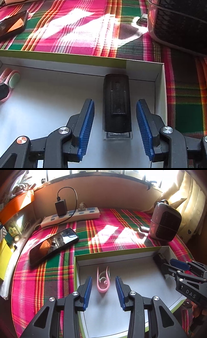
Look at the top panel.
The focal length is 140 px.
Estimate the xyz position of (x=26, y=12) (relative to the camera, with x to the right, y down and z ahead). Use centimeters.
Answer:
(-17.3, -14.8, 25.2)

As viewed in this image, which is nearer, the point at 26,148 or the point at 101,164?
the point at 26,148

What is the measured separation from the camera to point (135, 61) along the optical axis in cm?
13.5

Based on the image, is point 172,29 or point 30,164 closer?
point 30,164

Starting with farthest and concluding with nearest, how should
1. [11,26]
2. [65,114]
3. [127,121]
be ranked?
1. [11,26]
2. [65,114]
3. [127,121]

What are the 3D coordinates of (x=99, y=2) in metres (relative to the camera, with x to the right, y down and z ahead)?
(-0.011, -0.166, 0.260)

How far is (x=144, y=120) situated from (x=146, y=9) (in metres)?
0.231

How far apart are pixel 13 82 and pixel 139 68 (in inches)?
6.40

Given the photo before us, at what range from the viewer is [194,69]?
16.5cm

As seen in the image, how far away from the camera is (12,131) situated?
143 mm

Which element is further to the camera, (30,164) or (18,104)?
(18,104)

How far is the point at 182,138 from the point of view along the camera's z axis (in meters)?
0.070

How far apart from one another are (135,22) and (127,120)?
0.543ft

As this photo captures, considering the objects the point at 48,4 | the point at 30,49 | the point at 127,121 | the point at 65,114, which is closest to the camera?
the point at 127,121

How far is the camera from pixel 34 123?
0.484ft

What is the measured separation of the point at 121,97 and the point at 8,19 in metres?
0.309

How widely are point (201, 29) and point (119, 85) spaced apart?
0.382 ft

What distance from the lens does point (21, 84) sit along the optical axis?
17.4cm

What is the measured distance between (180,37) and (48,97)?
0.584ft

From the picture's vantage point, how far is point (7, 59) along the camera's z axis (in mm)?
180

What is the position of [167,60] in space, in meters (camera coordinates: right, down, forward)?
(0.084, -0.030, 0.176)

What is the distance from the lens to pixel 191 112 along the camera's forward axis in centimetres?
13.9

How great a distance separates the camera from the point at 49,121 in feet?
0.485
